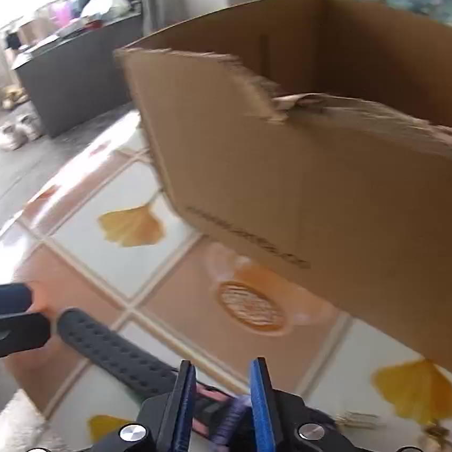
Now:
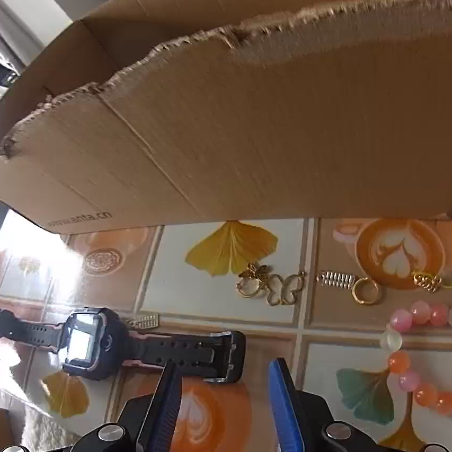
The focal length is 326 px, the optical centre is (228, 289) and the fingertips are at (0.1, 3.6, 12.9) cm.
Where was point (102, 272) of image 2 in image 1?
[249, 324]
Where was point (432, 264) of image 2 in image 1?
out of view
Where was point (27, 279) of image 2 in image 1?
[106, 248]
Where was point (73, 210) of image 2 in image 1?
[258, 227]
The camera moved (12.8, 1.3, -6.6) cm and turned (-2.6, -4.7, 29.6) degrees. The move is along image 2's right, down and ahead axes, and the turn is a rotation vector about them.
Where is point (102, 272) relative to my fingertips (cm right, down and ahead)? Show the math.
Same point in image 1: (249, 324)
Lens distortion: small
Corrected for the turn = (249, 324) rotated by (2.6, 4.7, -29.6) degrees = (286, 288)
Parallax in x = 286 - 102 = 184 px
Pixels from centre = 286 - 228 = 58 px
Depth = (focal length * move right - pixels from centre * move ahead) / parallax = (326 * 12.8 - 58 * (-6.6)) / 184 = (4172.8 - (-382.8)) / 184 = 4555.6 / 184 = 24.8 cm
Right of the camera: about -10.1 cm
Down from the camera: about -1.4 cm
From the fingertips = (right, down, depth) - fingertips = (-10.1, -1.4, 24.8) - (0.1, 3.6, 12.9) = (-10.2, -5.0, 11.9) cm
Is that point where the fingertips would close? no
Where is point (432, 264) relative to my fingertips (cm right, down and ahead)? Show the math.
Same point in image 1: out of view, so can't triangulate
Depth by eye: about 15.7 cm
Right of the camera: about 11.5 cm
Down from the camera: about -1.4 cm
From the fingertips = (right, down, depth) - fingertips = (11.5, -1.4, 15.7) - (0.1, 3.6, 12.9) = (11.4, -5.0, 2.8) cm
Is that point where the fingertips would close? no
